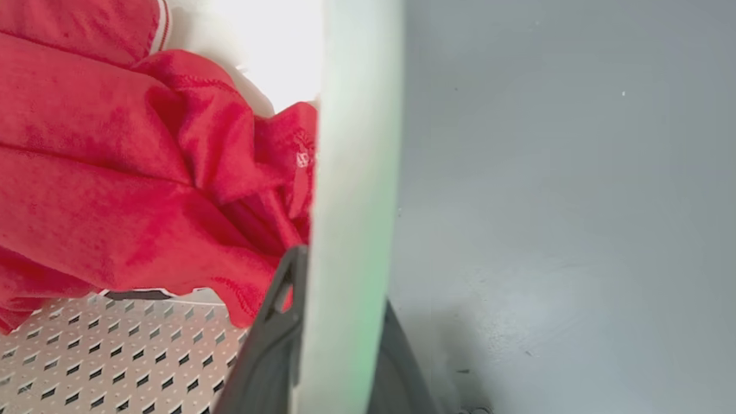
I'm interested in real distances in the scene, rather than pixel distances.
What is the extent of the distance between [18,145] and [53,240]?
0.041 m

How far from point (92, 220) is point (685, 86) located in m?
0.428

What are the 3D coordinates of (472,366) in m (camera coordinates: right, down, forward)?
(0.105, 0.162, 0.439)

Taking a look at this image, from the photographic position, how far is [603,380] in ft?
1.385

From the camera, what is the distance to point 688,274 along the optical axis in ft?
1.274

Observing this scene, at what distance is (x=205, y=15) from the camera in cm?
20.6

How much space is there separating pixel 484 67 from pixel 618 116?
0.376 feet

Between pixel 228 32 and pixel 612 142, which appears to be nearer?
pixel 228 32

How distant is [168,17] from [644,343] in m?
0.459

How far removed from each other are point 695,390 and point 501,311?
192mm

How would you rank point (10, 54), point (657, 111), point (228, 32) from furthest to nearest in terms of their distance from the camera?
point (657, 111) > point (228, 32) > point (10, 54)

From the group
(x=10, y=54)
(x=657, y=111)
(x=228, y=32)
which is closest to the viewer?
(x=10, y=54)

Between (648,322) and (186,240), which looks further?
(648,322)

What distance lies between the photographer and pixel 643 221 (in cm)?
38.4

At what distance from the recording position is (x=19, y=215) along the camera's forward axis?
155 mm

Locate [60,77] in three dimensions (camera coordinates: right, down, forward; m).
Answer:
(-0.124, -0.053, 0.161)

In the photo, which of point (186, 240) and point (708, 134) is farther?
point (708, 134)

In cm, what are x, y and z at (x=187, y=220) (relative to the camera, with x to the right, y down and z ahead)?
(-7.7, 0.6, 17.4)

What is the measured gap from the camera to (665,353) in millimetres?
408

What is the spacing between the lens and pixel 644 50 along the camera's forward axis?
14.40 inches

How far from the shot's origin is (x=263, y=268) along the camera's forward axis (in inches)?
7.10

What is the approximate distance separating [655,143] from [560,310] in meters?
0.162

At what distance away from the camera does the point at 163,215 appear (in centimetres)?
17.2
